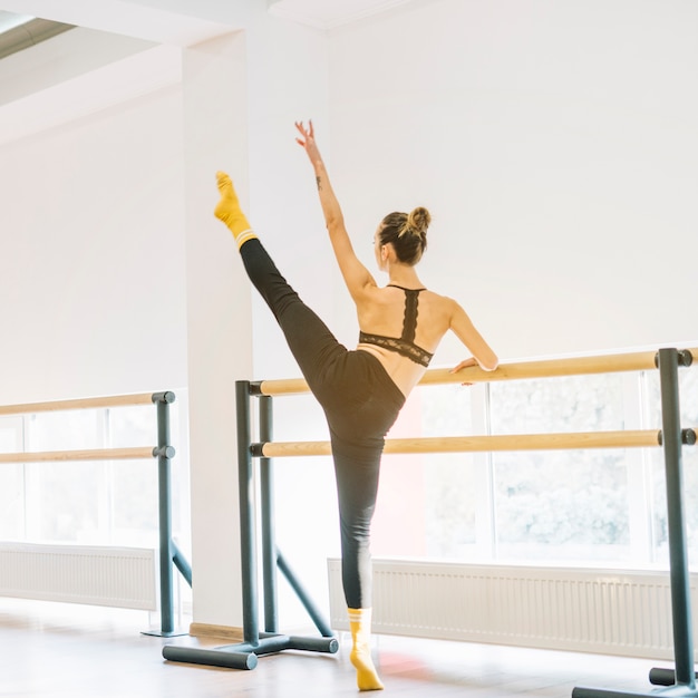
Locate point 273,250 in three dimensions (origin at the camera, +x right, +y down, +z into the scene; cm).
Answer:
(-32, -42, 494)

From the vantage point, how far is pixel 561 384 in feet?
15.8

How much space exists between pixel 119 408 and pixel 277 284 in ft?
9.58

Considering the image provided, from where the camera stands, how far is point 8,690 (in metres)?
3.76

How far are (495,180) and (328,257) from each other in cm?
92

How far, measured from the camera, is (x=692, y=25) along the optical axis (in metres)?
3.99

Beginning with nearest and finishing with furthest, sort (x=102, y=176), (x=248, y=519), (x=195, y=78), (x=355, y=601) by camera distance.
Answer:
(x=355, y=601), (x=248, y=519), (x=195, y=78), (x=102, y=176)

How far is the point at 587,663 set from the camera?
395 cm

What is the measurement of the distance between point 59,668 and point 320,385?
1.54 meters

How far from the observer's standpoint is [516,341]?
4531 mm

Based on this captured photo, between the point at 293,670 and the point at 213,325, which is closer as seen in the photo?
the point at 293,670

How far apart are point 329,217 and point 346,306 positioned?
1.55 meters

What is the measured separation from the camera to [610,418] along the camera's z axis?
464 centimetres

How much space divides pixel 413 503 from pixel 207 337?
122cm

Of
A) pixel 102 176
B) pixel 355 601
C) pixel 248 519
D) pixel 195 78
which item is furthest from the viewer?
pixel 102 176

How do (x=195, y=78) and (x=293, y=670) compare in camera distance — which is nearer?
(x=293, y=670)

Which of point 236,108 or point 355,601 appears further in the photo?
point 236,108

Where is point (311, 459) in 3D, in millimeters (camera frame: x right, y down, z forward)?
(-165, 489, 5074)

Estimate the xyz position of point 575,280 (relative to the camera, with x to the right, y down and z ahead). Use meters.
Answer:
(0.86, -0.26, 4.34)

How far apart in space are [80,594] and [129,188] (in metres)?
2.17

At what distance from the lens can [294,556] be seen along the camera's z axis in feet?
16.3

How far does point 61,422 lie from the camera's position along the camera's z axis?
22.5 ft

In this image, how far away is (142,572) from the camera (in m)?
5.20
